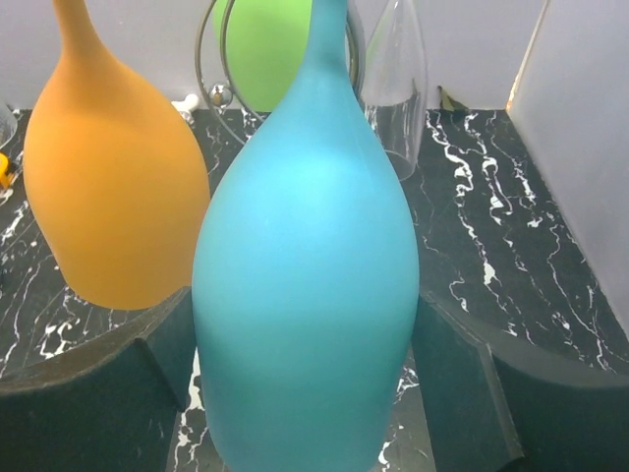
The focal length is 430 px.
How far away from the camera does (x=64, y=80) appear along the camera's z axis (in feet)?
0.48

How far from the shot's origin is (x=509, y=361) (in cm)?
7.4

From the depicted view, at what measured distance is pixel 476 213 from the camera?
0.50m

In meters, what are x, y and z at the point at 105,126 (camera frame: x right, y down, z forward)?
(-0.076, -0.040, 0.154)

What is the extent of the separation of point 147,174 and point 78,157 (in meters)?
0.03

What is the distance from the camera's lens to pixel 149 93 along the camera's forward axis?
167 millimetres

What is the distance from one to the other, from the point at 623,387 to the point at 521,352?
0.04 m

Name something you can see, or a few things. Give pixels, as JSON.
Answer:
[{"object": "blue wine glass", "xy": [308, 284]}]

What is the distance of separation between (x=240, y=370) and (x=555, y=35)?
582mm

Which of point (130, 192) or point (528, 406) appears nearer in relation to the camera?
point (528, 406)

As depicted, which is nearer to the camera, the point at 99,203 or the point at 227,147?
the point at 99,203

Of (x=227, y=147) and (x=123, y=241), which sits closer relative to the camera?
(x=123, y=241)

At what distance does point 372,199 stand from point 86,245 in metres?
0.13

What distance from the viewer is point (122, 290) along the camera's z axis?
0.639ft

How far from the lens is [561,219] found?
494 mm

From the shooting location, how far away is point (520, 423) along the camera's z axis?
0.07m

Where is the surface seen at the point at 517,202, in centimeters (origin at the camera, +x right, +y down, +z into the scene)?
(24.4, -4.1, 51.2)

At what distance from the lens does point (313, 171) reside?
0.339 feet
